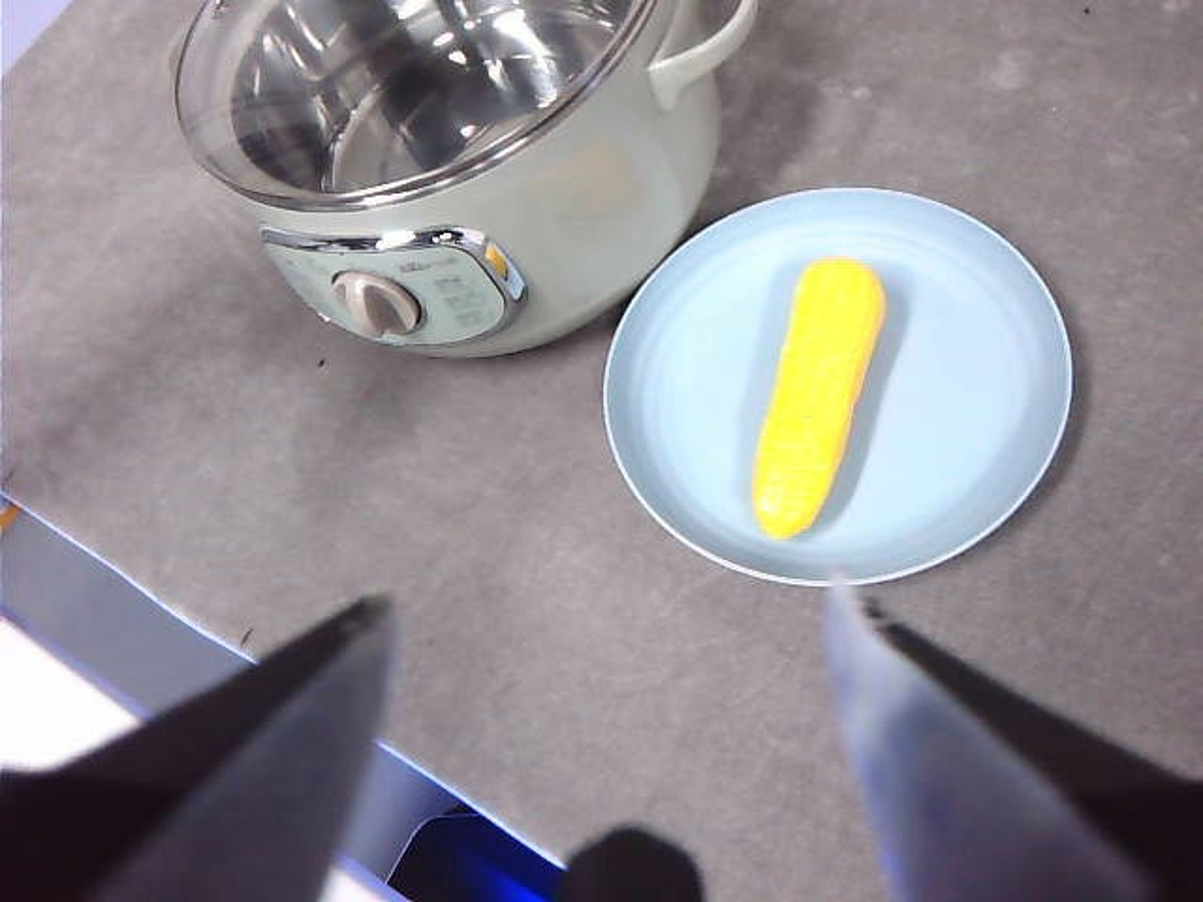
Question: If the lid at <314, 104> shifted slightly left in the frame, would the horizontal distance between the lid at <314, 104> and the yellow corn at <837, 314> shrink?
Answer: no

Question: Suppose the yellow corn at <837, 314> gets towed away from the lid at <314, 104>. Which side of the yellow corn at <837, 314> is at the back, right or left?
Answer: left

